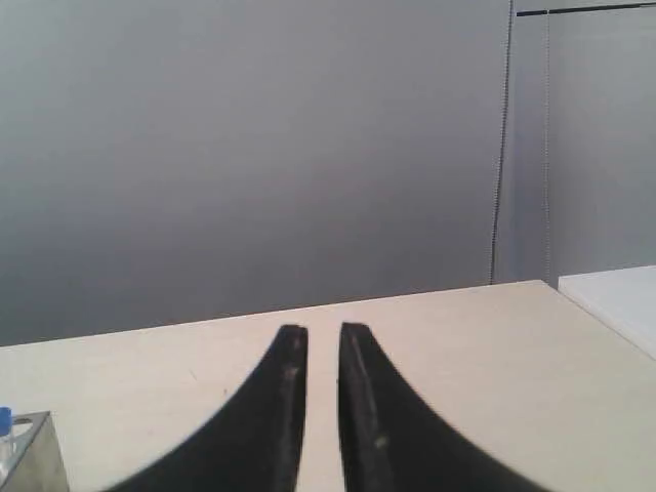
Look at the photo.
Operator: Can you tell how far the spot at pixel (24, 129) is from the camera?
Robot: It's roughly 77 cm from the lens.
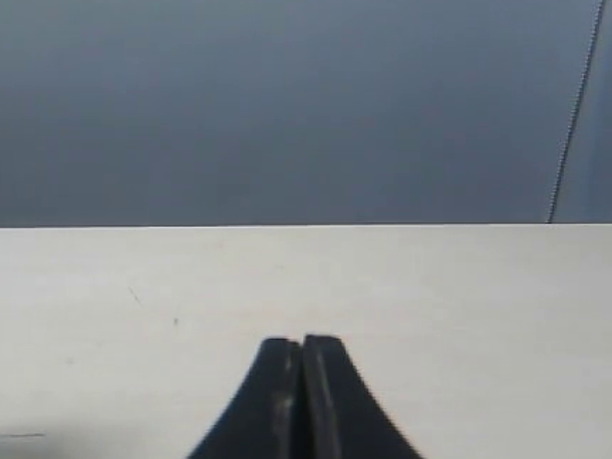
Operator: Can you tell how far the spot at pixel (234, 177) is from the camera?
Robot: It's roughly 88 cm from the lens.
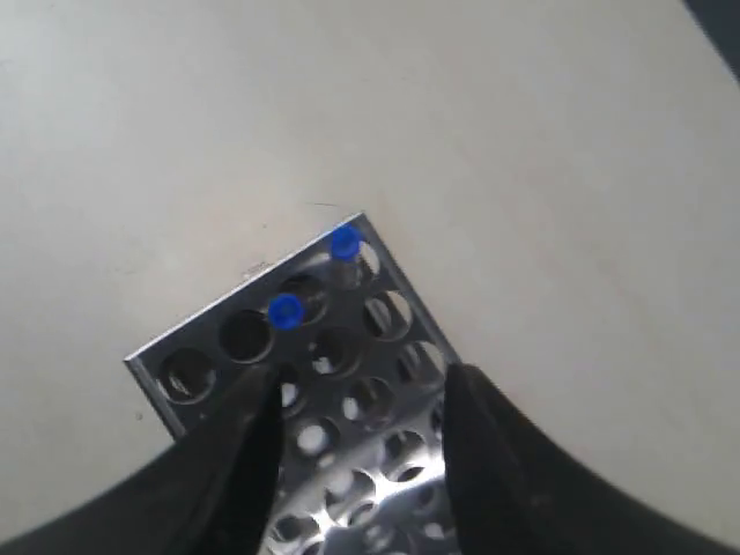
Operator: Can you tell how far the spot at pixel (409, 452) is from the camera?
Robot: It's roughly 23 cm from the lens.
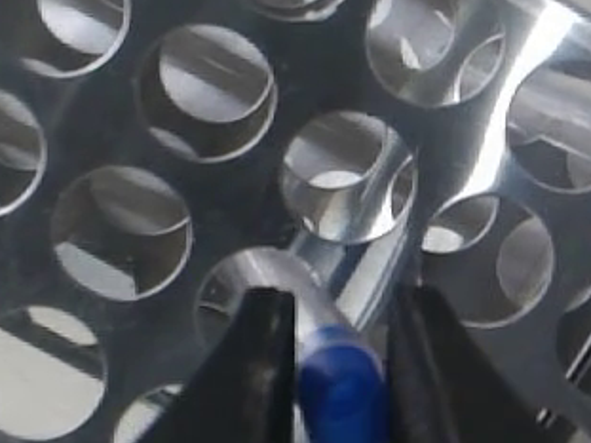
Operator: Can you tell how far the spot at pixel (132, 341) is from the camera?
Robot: It's roughly 15 cm from the lens.
